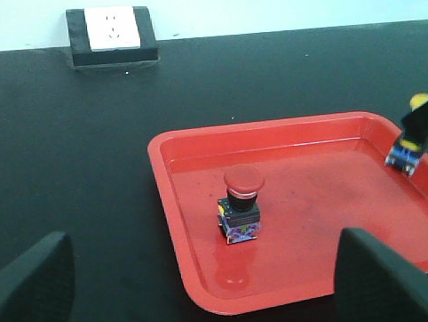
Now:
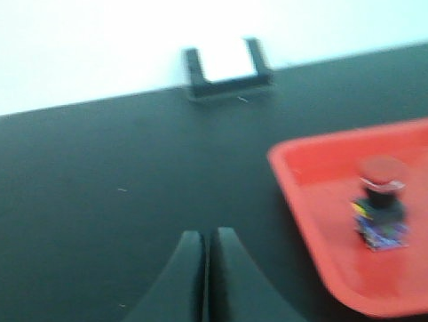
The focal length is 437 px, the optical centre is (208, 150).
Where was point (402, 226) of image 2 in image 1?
[256, 224]
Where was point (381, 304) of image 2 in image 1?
[228, 304]
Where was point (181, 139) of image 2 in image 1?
[57, 113]
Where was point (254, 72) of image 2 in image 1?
[140, 44]
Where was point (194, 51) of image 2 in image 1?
[79, 12]
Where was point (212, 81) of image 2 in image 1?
[95, 49]
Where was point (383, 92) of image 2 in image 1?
[259, 80]
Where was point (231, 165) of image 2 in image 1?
[108, 147]
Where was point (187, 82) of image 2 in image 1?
[68, 46]
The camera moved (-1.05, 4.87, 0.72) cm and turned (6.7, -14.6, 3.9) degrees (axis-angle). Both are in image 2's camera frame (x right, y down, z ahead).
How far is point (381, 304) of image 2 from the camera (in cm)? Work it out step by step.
Match in image 1: (228, 304)
Lens distortion: small
With the camera's turn undone = (228, 304) rotated by (-6.7, 14.6, -3.9) degrees = (361, 368)
Disparity in y = 368 - 304 = 64 px
Pixels from centre = 368 - 150 = 218 px
Depth = (focal length × move down - pixels from centre × move ahead) / disparity = (437 × 4.87 - 218 × 0.72) / 64 = (2128.19 - 156.96) / 64 = 1971.23 / 64 = 30.8 cm
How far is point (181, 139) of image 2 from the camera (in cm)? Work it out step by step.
Match in image 1: (57, 113)
Lens distortion: small
With the camera's turn undone = (57, 113) rotated by (-6.7, 14.6, -3.9) degrees = (174, 171)
Disparity in y = 171 - 139 = 32 px
Pixels from centre = 171 - 150 = 21 px
Depth = (focal length × move down - pixels from centre × move ahead) / disparity = (437 × 4.87 - 21 × 0.72) / 32 = (2128.19 - 15.12) / 32 = 2113.07 / 32 = 66.0 cm
